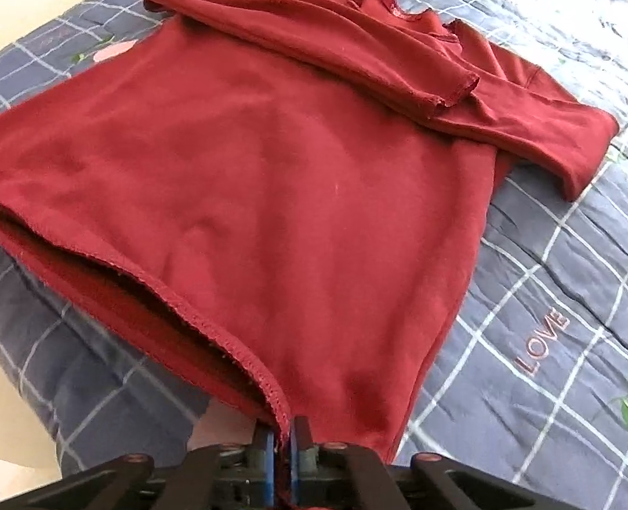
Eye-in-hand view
> How much distance lies between the dark red long-sleeved shirt seen at (276, 166) and the blue checked quilt seen at (595, 299), point to point?
243 millimeters
> Is the blue checked quilt seen at (595, 299) more than 510 millimeters from where the picture was taken? Answer yes or no.
no
> Given the dark red long-sleeved shirt seen at (276, 166) and the spot at (131, 327), return the one farther from the camera.
the dark red long-sleeved shirt seen at (276, 166)
> Camera distance of the spot at (389, 452)?
175 millimeters
> The spot at (389, 452) and the spot at (252, 247): distance?
137 millimeters
> What's the z-distance of the spot at (297, 482) from the camera?
89 millimeters
> From where this photo was taken, how far away is the spot at (337, 491)?
87 millimeters
> Has the spot at (252, 247) got more than 600 millimeters of space between it and the camera? Answer yes or no.
no
